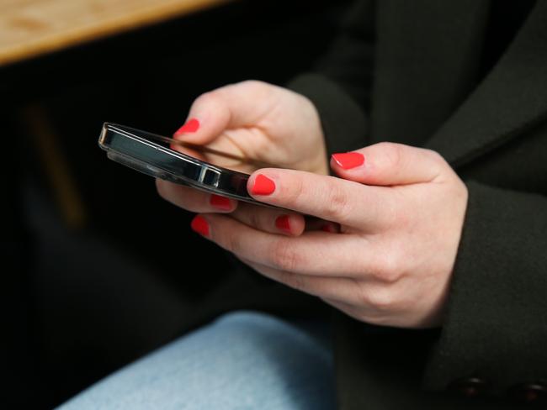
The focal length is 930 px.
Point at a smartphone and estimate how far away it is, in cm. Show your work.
Location: (171, 161)
Edge pixels: (100, 134), (265, 205)
Size in pixels = sqrt((265 - 100)**2 + (205 - 134)**2) = 180 px
Actual size ~ 9.5 cm
Depth = focal length * actual size / size in pixels = 930 * 9.5 / 180 = 49.1 cm
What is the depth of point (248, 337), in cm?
69.8
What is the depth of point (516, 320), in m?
0.590
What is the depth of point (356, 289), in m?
0.570
